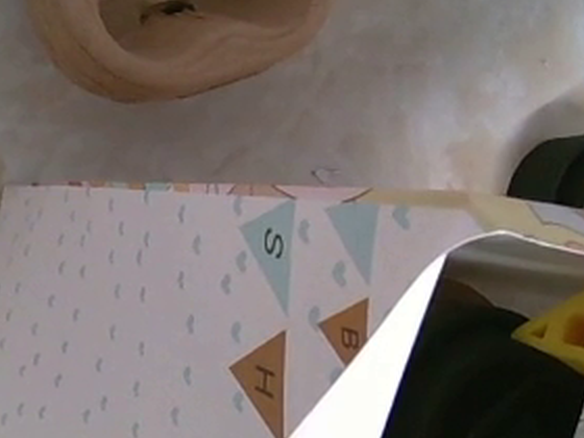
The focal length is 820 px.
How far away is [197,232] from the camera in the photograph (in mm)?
149

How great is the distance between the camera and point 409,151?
1.353 feet

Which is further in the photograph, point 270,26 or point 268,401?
point 270,26

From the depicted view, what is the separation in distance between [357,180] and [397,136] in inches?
1.24

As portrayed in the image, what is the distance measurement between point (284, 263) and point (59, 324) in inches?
4.14

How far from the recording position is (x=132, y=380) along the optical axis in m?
0.153

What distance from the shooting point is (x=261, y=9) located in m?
0.302

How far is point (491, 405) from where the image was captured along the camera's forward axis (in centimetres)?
25.2

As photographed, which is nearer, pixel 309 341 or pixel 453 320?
pixel 309 341

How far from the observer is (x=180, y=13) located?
306mm

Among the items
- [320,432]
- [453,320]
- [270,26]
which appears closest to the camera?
[320,432]

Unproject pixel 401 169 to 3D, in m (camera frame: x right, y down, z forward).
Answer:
(0.053, -0.024, 0.410)

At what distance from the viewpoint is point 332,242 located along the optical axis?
4.44 inches

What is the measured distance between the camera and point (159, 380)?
0.469 feet

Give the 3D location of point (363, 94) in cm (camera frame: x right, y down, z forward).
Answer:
(3.4, -5.9, 39.8)

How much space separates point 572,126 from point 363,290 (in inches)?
15.57

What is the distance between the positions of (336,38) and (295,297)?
291 mm
